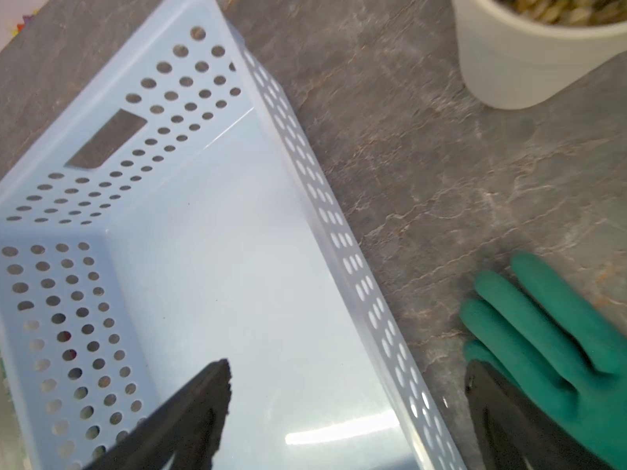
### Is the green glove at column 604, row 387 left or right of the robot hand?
That's right.

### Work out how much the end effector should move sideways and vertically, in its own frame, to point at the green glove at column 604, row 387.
Shift 5.2in to the right and 1.5in down.

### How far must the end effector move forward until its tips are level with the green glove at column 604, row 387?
Looks like 1.0in.

